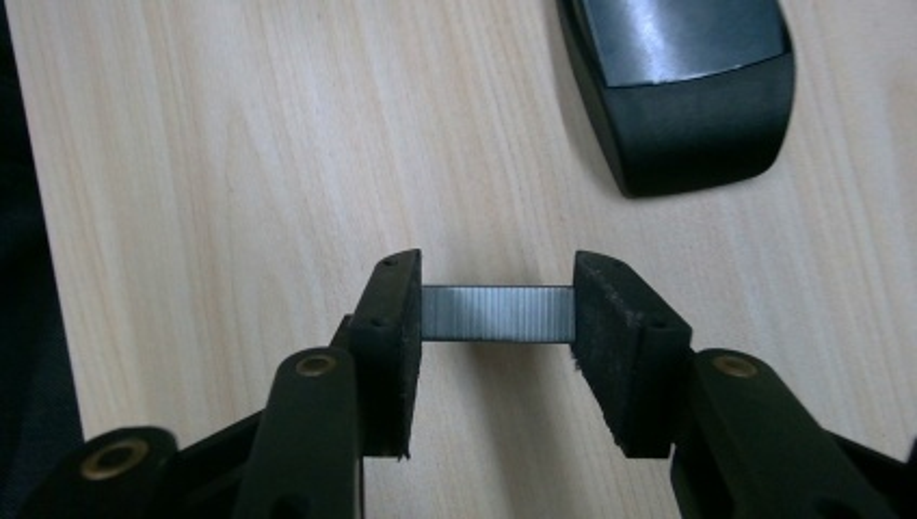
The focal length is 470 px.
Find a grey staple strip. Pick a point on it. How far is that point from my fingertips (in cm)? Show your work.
Where the fingertips would meet: pixel (495, 286), depth ≈ 11.2 cm
Grey staple strip: pixel (470, 314), depth ≈ 8.9 cm
Ahead = object depth - fingertip depth = 8.9 - 11.2 = -2.3 cm
Right of the fingertips ≈ -0.6 cm
Down from the fingertips ≈ 0.4 cm
Straight-line distance = √(ahead² + right² + down²) = √((-2.3)² + (-0.6)² + 0.4²) = 2.4 cm
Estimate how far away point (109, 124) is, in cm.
14.2
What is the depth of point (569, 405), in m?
0.125
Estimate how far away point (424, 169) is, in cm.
13.2
